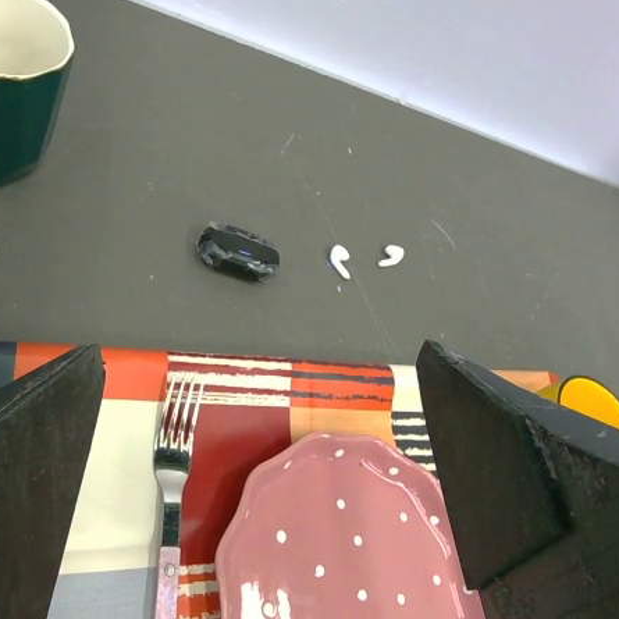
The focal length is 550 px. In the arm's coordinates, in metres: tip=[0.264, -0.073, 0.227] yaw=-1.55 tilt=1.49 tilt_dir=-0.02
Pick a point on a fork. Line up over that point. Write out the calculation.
Fork: pixel (174, 438)
Where the gripper would land: (102, 513)
Gap right in the image ≈ 0.036 m
Gap up in the image ≈ 0.047 m
Image right, in the arm's axes = (cos(yaw), sin(yaw)) = (cos(-1.55), sin(-1.55)) = (0.021, -1.000)
Image up, in the arm's axes = (-sin(yaw), cos(yaw)) = (1.000, 0.021)
Move = gap right × image right + gap up × image up = 0.036 × (0.021, -1.000) + 0.047 × (1.000, 0.021) = (0.048, -0.035) m
Target = tip + move = (0.264, -0.073) + (0.048, -0.035) = (0.312, -0.108) m
Length of the move = √(0.048² + (-0.035)²) = 0.059 m
Lined up already (within 0.02 m)? 0.059 ≥ 0.02, so no
